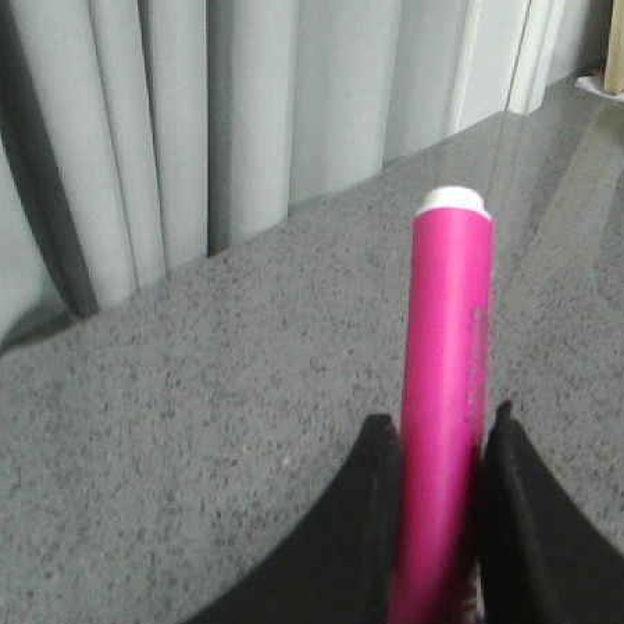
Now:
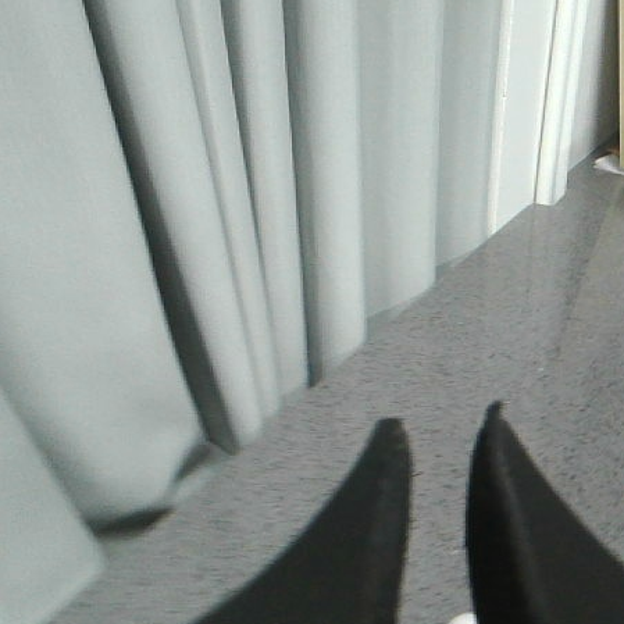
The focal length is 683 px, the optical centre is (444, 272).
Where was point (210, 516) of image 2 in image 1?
[32, 390]
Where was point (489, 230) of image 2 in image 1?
[451, 129]
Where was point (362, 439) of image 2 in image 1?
[257, 323]
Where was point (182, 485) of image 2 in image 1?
[14, 355]
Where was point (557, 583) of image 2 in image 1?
on the gripper
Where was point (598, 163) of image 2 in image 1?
[580, 82]
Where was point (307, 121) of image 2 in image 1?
out of view
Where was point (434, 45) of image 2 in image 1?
out of view
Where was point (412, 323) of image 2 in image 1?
[344, 206]
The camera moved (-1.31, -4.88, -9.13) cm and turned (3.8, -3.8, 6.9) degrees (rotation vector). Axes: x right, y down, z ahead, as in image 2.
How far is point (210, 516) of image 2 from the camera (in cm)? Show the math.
In image 1: (32, 390)
Lens distortion: small
With the camera's turn undone = (32, 390) rotated by (-3.8, 3.8, -6.9) degrees = (105, 477)
Shift in x = 105 - 210 = -105 px
Pixels from centre = 105 - 444 = -339 px
Depth = (focal length * move right - pixels from centre * move ahead) / shift = (683 * (-1.31) - (-339) * (-9.13)) / (-105) = (-894.73 - 3095.07) / (-105) = -3989.8 / (-105) = 38.0 cm
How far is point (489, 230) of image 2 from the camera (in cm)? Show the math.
In image 1: (451, 129)
Lens distortion: small
With the camera's turn undone = (451, 129) rotated by (-3.8, 3.8, -6.9) degrees = (482, 173)
Shift in y = 173 - 230 = -57 px
Pixels from centre = 173 - 272 = -99 px
Depth = (focal length * move down - pixels from centre * move ahead) / shift = (683 * (-4.88) - (-99) * (-9.13)) / (-57) = (-3333.04 - 903.87) / (-57) = -4236.91 / (-57) = 74.3 cm
